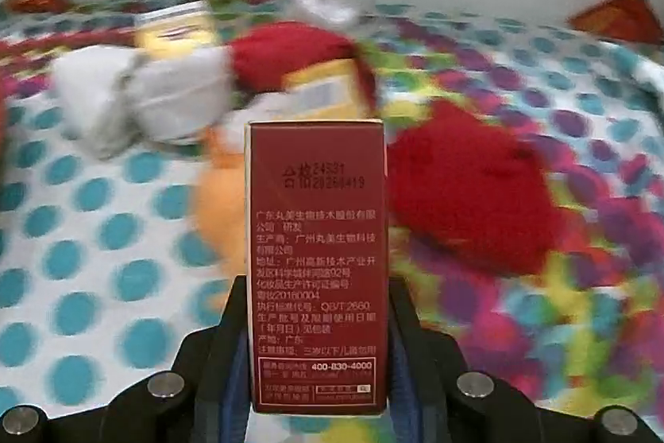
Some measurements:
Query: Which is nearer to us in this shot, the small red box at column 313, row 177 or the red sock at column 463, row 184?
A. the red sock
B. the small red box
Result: B
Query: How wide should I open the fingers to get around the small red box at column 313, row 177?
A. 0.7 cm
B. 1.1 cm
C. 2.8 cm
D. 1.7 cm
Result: C
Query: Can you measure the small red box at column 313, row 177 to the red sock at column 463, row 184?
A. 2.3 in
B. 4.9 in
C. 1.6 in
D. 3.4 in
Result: B
